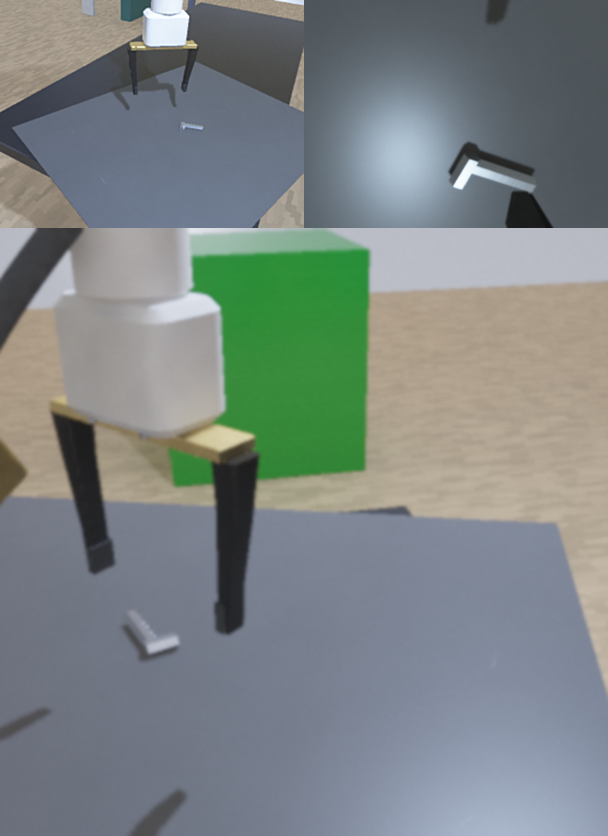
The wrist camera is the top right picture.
Query: How far do I shift left or right to line up with the hex key?
Result: 5.5 cm to the right.
Query: By how much should the gripper move forward to bring its tips level with the hex key?
Result: Roughly 6.0 cm.
